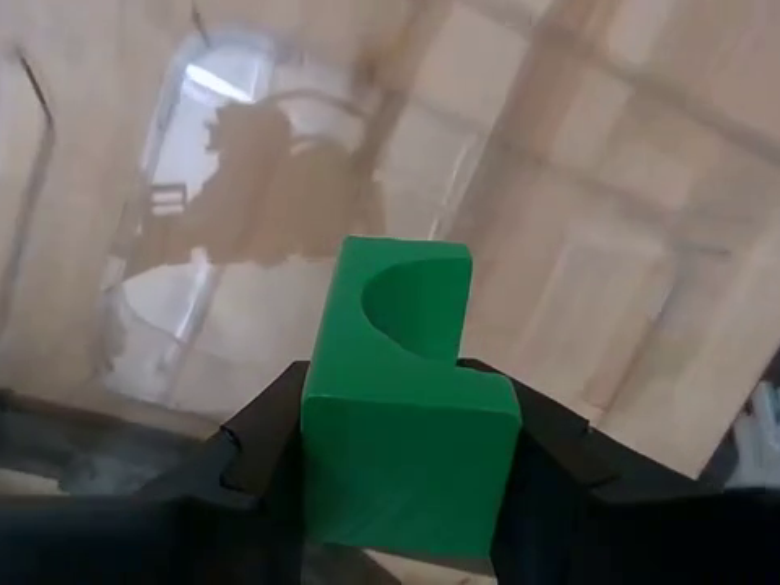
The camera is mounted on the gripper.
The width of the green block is 30 millimeters.
